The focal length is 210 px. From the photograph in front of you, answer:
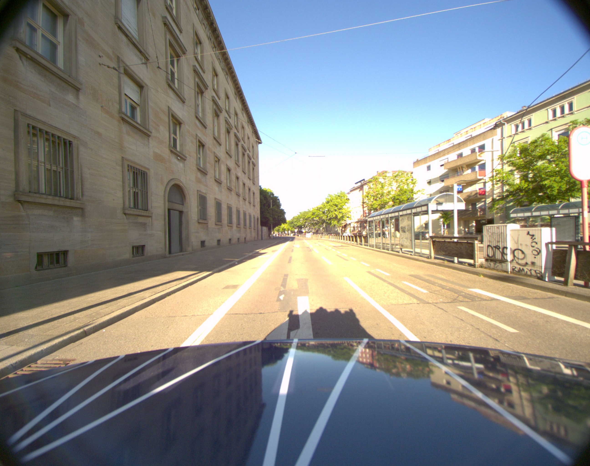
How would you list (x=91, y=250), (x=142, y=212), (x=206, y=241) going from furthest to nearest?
(x=206, y=241), (x=142, y=212), (x=91, y=250)

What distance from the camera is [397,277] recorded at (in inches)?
284

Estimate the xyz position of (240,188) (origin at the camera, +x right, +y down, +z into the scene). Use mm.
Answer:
(-7317, -6126, 27152)

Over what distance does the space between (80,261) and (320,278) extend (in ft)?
27.3

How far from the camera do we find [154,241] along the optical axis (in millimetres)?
10843

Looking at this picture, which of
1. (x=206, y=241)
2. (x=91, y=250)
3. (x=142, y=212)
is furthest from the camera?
(x=206, y=241)

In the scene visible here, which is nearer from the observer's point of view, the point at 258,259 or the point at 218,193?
the point at 258,259

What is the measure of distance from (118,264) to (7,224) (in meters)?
3.56

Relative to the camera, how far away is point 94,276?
745cm

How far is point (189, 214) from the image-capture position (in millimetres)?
14182

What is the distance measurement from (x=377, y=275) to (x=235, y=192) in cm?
2121

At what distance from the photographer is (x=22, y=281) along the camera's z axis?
220 inches

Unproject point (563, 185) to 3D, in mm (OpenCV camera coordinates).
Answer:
(25540, -4782, 19764)

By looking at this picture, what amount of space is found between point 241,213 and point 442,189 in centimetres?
3497

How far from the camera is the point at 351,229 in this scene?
230 feet

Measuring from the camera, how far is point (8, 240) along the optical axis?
5348 millimetres

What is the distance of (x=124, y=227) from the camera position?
29.4 feet

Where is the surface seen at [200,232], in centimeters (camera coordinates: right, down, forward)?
(-735, -21, 1585)

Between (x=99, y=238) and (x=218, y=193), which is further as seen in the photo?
(x=218, y=193)

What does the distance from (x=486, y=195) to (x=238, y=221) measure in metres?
35.3

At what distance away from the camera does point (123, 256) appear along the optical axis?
8.88 metres

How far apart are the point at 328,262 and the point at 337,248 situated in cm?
890

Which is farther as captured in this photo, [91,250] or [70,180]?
[91,250]
